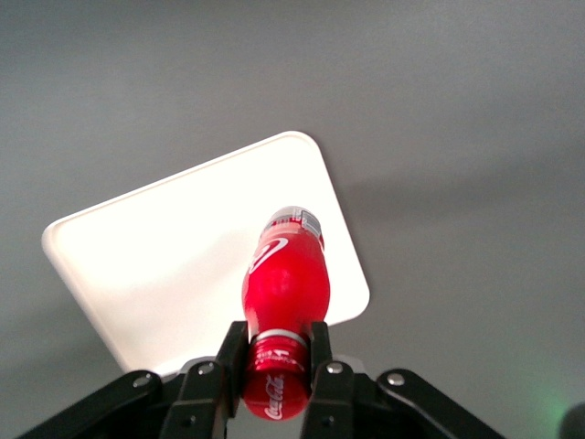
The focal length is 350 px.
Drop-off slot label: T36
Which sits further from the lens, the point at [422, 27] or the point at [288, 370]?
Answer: point at [422, 27]
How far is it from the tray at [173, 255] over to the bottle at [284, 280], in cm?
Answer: 32.5
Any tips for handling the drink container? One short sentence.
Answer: Grip it firmly enough not to slip, but don't crush it.
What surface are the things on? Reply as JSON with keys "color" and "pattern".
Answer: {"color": "grey", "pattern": "plain"}
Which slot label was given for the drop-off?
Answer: Slot T36
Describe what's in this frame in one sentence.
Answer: A black gripper is at a red Coca-Cola bottle, with a white rounded-corner tray behind it on a plain grey surface.
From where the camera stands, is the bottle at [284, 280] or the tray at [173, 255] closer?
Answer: bottle
